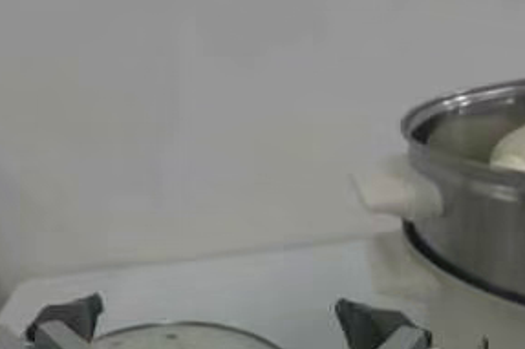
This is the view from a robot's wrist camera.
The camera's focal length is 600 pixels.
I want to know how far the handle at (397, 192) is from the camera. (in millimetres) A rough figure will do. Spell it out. three hundred sixty-two millimetres
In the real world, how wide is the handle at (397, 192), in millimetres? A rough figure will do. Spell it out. thirty-nine millimetres
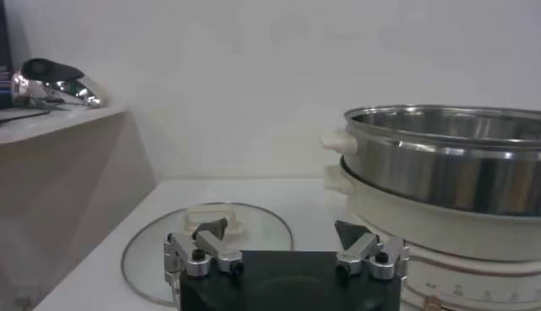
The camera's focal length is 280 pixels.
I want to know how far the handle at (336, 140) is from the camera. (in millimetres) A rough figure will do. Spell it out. three hundred sixty-two millimetres
